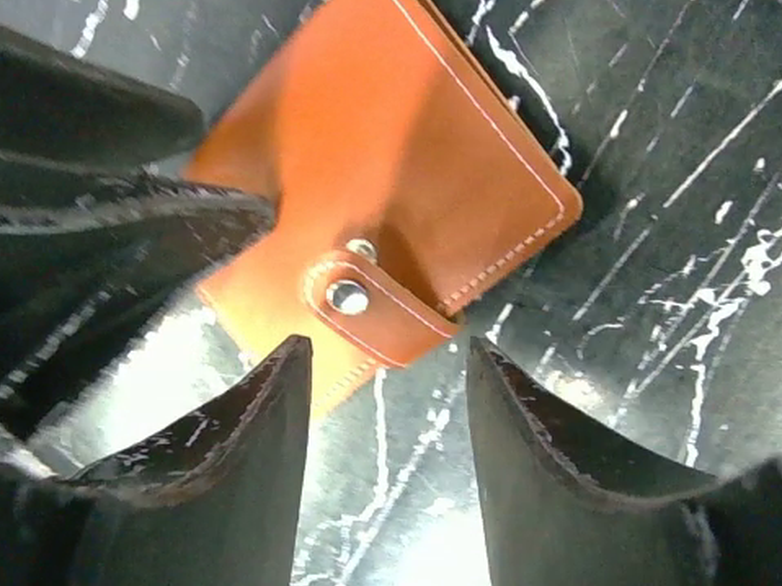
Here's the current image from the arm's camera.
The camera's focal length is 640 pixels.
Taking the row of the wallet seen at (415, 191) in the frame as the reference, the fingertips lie below it.
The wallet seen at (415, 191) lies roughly 3.9 centimetres from the fingertips.
